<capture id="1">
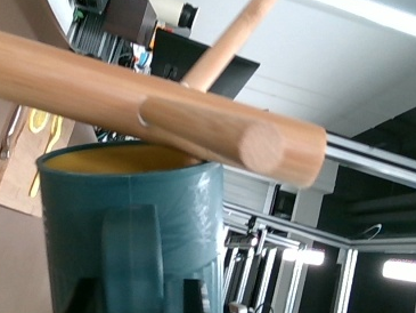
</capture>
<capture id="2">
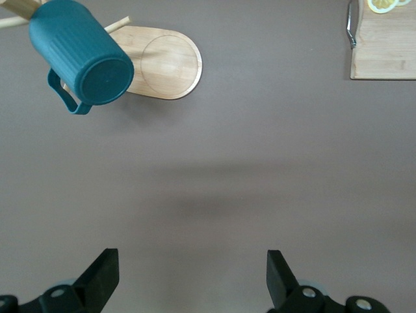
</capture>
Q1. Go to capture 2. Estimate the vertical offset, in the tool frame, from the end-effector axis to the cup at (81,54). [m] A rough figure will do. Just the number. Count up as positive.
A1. 0.16

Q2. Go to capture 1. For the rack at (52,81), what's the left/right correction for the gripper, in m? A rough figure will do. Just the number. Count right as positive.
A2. -0.03

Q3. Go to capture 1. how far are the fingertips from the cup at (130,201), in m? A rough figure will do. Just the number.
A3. 0.05

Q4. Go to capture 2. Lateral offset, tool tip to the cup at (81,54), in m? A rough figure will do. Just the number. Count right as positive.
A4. -0.12

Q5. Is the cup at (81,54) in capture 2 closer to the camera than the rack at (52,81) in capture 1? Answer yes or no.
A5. no

